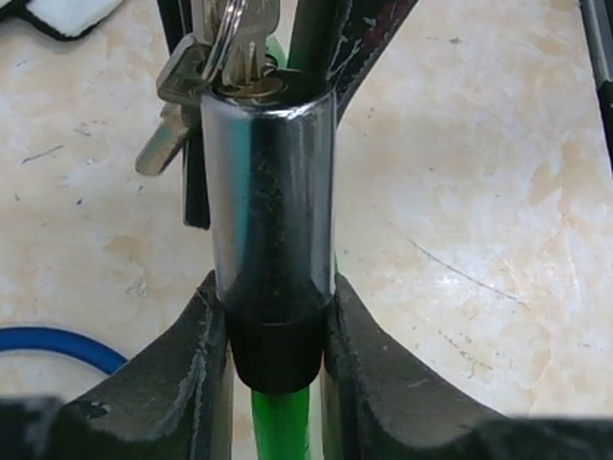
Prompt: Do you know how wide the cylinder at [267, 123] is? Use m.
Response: Somewhere near 0.020 m.

